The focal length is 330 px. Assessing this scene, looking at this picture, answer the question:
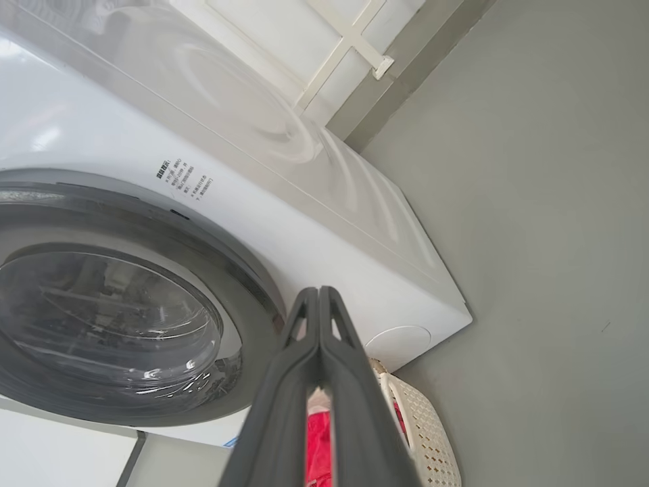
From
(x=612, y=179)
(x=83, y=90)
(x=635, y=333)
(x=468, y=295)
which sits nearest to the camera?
(x=83, y=90)

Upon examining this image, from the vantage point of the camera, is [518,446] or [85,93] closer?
[85,93]

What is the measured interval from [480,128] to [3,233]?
81.7cm

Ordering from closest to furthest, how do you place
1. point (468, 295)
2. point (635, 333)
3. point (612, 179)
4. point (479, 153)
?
point (635, 333), point (612, 179), point (468, 295), point (479, 153)

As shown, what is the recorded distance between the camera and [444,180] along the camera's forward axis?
74.2 centimetres

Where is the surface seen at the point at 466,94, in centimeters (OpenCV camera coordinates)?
(34.3, -36.2, 80.8)

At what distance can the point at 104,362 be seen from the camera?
19.39 inches

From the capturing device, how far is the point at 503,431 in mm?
437

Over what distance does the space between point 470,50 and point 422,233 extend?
58.4 cm

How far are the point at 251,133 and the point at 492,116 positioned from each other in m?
0.563

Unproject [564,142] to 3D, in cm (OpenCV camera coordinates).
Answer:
(39.6, -16.7, 55.3)

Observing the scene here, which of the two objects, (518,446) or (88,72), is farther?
(518,446)

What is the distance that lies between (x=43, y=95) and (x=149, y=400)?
0.465m

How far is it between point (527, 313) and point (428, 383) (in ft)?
0.626

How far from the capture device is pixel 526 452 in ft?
1.334

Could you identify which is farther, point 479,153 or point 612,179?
point 479,153

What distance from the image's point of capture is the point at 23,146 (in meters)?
0.279

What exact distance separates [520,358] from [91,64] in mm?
602

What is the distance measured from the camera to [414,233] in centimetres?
57.8

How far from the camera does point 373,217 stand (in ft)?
1.610

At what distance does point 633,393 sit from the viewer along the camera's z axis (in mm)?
352

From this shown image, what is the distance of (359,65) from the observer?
106.9 centimetres

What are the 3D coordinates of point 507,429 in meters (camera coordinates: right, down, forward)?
(0.239, 0.244, 0.435)
